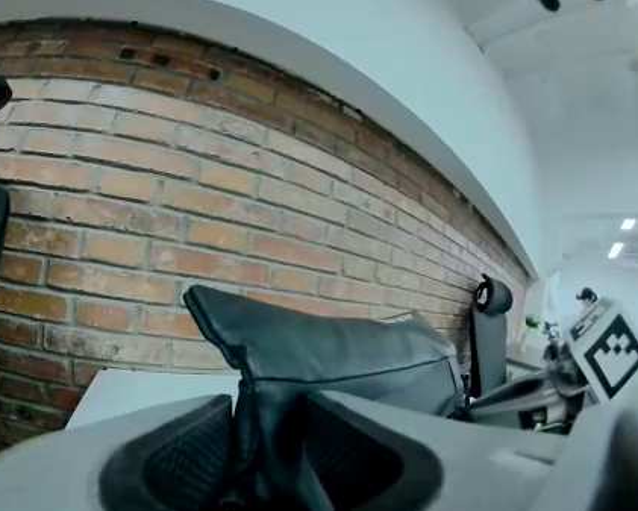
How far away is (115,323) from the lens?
28.4 cm

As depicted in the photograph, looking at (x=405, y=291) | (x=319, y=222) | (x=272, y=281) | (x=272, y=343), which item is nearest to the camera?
(x=272, y=343)

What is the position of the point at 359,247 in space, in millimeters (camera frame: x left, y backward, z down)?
(-106, -605, -20)

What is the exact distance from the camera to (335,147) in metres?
0.571

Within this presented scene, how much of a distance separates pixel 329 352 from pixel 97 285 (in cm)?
40.5

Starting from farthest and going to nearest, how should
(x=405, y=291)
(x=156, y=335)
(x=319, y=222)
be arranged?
(x=405, y=291) > (x=319, y=222) > (x=156, y=335)

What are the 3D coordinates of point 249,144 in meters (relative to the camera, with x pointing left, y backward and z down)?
(0.135, -0.441, -0.232)

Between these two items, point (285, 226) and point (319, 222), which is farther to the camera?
point (319, 222)

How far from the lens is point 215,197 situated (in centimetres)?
40.0

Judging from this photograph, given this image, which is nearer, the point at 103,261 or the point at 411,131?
the point at 103,261

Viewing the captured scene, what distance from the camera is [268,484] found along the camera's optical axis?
72 millimetres

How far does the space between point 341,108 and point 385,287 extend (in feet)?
1.669

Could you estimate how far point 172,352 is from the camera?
0.337 meters

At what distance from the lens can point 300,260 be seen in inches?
19.74

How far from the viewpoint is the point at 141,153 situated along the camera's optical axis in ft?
1.056

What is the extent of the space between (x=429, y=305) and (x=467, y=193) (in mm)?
487

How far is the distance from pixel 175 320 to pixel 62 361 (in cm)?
23.3

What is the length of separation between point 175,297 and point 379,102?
0.636 m

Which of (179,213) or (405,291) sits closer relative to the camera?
(179,213)

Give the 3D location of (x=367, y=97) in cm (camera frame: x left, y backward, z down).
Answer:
(-12.9, -52.3, -38.5)

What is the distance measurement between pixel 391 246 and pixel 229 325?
643 millimetres

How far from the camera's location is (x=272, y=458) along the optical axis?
75mm

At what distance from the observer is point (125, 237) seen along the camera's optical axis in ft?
0.996
